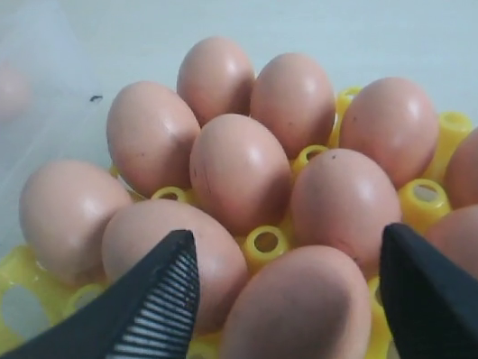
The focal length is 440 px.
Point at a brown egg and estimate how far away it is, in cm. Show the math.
Location: (298, 321)
Opposite edges: (233, 308), (369, 308)
Apparent span = 369 − 233 = 136 px
Actual span ≈ 4.2 cm
Distance from the camera = focal length × actual span ÷ apparent span = 440 × 4.2 ÷ 136 = 13.6 cm
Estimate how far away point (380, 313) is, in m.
0.147
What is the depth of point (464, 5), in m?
0.360
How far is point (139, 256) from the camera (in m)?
0.148
